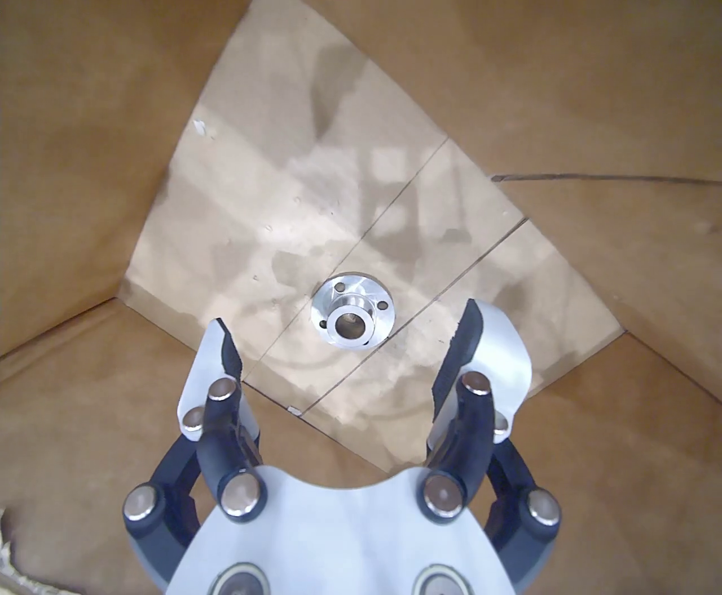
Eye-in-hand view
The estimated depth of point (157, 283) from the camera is 19.8 cm.
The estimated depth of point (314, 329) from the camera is 20.0 cm.
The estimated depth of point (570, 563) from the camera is 12.4 cm.
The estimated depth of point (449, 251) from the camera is 16.6 cm.
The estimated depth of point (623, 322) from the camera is 15.8 cm.
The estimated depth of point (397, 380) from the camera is 21.1 cm.
